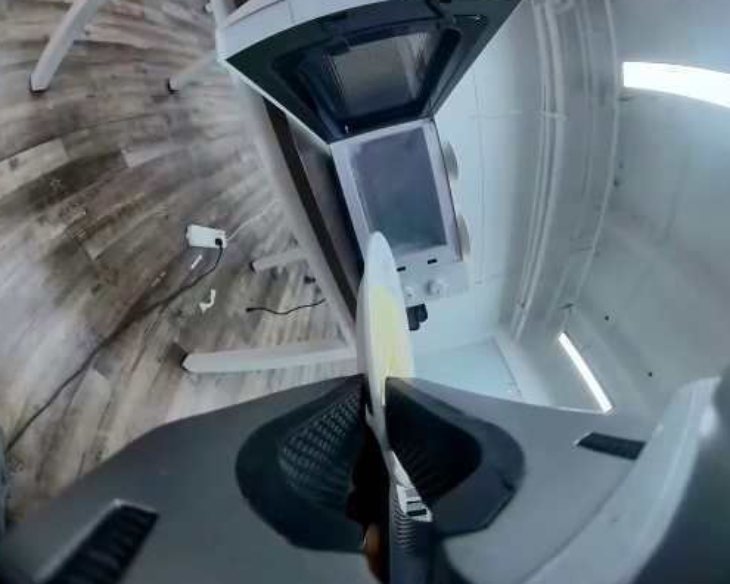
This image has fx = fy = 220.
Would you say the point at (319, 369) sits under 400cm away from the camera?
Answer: Yes.
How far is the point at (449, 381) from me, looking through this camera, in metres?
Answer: Looks like 3.734m.
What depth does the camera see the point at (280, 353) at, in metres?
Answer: The point at (280, 353) sits about 0.626m away.
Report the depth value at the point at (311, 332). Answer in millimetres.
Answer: I'd say 1872mm.
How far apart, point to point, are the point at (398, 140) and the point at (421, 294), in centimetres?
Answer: Just about 35.6cm.
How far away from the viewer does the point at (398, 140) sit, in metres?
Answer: 0.417m.
